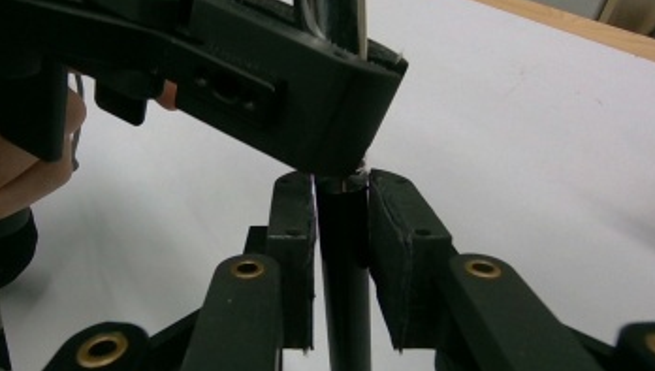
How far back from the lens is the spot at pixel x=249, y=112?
2.7 inches
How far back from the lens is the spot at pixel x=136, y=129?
12.0 inches
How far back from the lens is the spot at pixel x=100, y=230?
9.3 inches
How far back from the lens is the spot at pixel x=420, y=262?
2.8 inches
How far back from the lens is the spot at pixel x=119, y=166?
10.9 inches
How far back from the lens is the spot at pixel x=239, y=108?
2.8 inches
